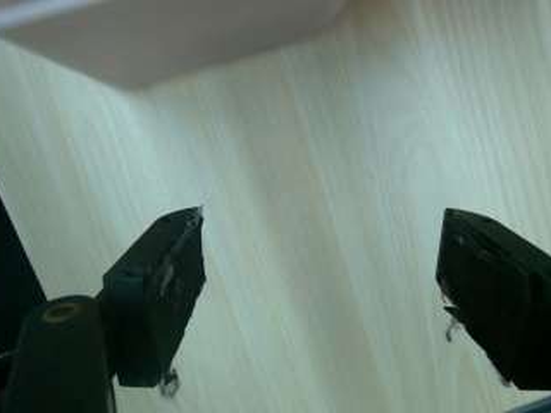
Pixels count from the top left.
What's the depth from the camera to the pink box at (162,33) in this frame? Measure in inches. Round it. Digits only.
6
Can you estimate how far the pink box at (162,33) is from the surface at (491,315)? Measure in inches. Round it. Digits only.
6
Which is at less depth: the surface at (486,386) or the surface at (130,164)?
surface at (130,164)
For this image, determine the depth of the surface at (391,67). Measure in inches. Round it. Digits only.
9
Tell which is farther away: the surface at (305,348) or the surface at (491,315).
surface at (305,348)
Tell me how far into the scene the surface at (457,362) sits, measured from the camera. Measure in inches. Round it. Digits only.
11
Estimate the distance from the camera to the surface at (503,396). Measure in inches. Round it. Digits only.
11
